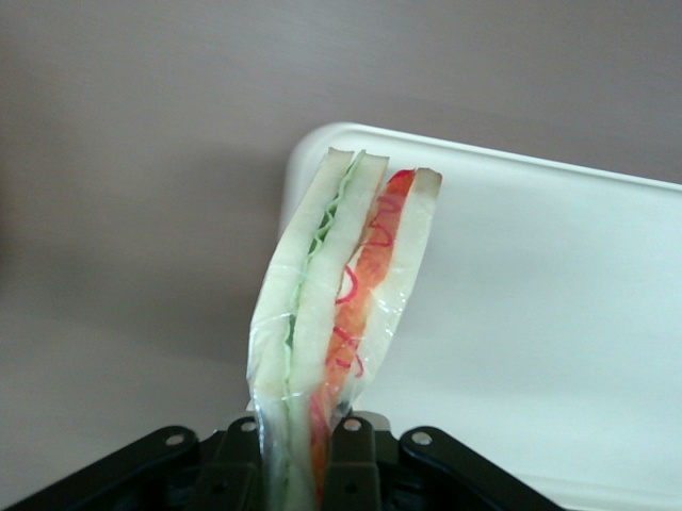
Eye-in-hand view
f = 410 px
**Question:** Report the depth value at point 436,22.
A) 23 cm
B) 12 cm
C) 43 cm
D) 6 cm
**Answer:** A

**Question:** Work out how far point 588,169 is from the camera's viewpoint.
A) 17 cm
B) 25 cm
**Answer:** B

**Question:** Estimate how far from the lens point 311,33 is.
A) 9 cm
B) 23 cm
C) 15 cm
D) 6 cm
**Answer:** B

